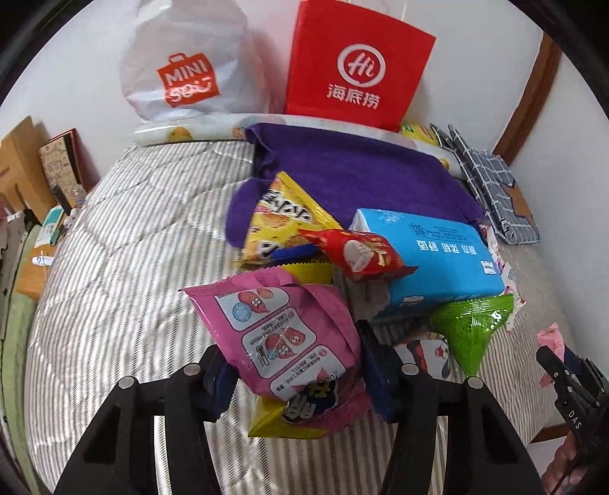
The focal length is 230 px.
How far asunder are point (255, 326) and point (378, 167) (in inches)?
13.26

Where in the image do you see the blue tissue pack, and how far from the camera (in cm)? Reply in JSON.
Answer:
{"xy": [438, 259], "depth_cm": 16.2}

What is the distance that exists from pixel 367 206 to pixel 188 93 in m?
0.323

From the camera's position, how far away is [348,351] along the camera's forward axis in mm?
92

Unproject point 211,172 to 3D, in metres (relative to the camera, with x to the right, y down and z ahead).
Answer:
(-0.116, -0.121, 0.274)

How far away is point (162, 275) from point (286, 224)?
12.1 centimetres

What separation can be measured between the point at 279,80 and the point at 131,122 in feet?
1.215

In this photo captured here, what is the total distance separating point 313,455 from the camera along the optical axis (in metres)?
0.121

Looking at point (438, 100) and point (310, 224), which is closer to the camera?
point (310, 224)

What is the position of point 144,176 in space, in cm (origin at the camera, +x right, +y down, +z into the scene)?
(-21.7, -12.4, 25.7)

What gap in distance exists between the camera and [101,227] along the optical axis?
198 mm

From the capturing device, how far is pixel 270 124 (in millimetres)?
301

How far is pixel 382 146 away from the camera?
34.4 centimetres

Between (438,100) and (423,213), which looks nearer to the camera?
(423,213)

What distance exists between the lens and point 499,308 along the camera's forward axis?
0.129 m

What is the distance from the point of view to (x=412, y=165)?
35.6 centimetres

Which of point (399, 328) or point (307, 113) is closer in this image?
point (399, 328)

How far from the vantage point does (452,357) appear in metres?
0.174
